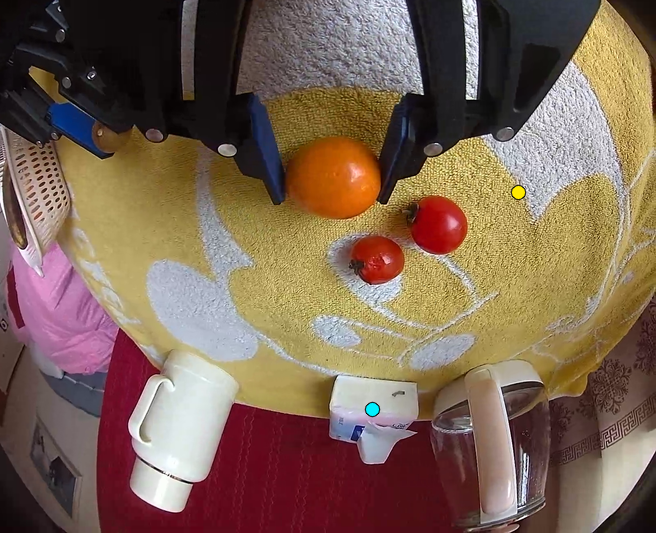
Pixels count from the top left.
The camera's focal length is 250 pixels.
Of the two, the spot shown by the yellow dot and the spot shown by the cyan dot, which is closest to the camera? the spot shown by the yellow dot
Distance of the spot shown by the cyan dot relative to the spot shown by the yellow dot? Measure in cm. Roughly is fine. ~23 centimetres
